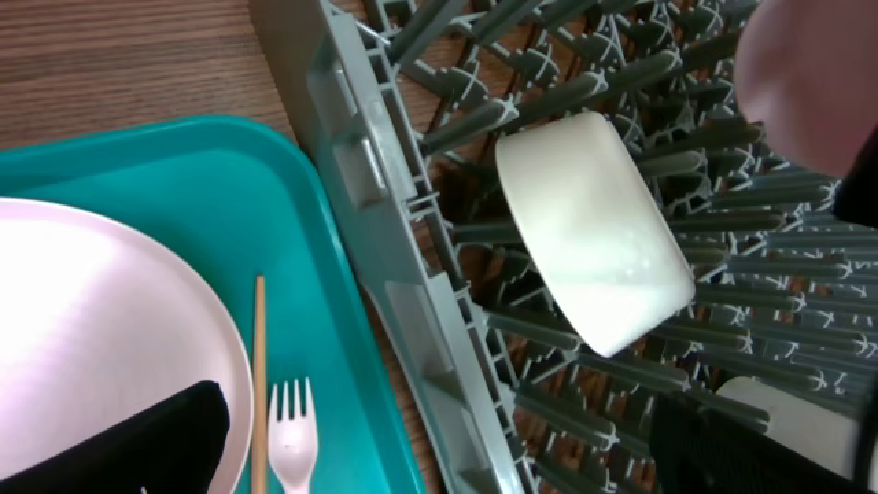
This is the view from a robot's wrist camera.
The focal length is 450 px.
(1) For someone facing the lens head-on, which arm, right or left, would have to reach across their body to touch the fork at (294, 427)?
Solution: left
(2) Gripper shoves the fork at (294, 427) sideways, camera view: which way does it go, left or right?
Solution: left
